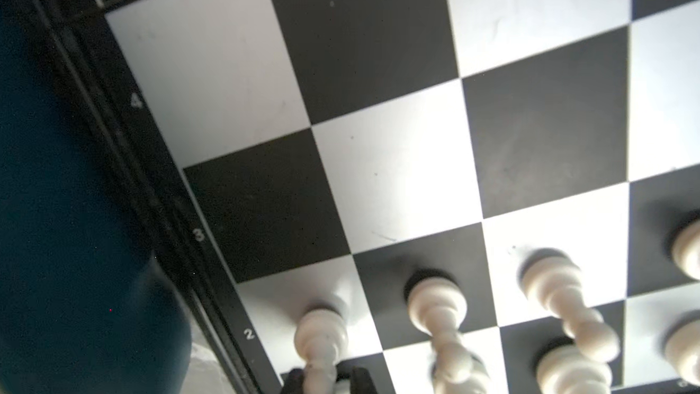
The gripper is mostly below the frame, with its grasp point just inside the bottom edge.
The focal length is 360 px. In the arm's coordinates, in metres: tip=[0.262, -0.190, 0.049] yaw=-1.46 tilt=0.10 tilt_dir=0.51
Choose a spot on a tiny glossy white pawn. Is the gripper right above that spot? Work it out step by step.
Tiny glossy white pawn: at (551, 278)
Going straight down, the gripper lands at: (326, 391)
Gap right in the picture: about 0.059 m
Gap up in the picture: about 0.027 m
Picture right, in the arm's axes = (cos(yaw), sin(yaw)) = (cos(-1.46), sin(-1.46)) = (0.111, -0.994)
Picture up, in the arm's axes = (-sin(yaw), cos(yaw)) = (0.994, 0.111)
Move = gap right * picture right + gap up * picture up = 0.059 * (0.111, -0.994) + 0.027 * (0.994, 0.111) = (0.033, -0.056) m
Goal = tip + move = (0.262, -0.190) + (0.033, -0.056) = (0.295, -0.246) m
Length of the move = sqrt(0.033^2 + (-0.056)^2) = 0.065 m
Lined up (within 0.02 m)? 0.065 >= 0.02, so no
